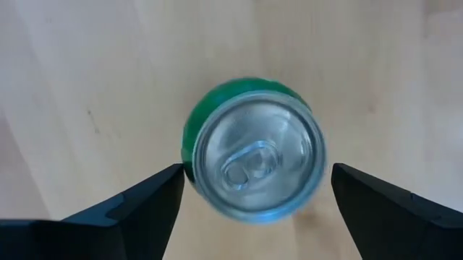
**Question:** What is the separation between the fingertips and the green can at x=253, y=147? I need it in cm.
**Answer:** 1.6

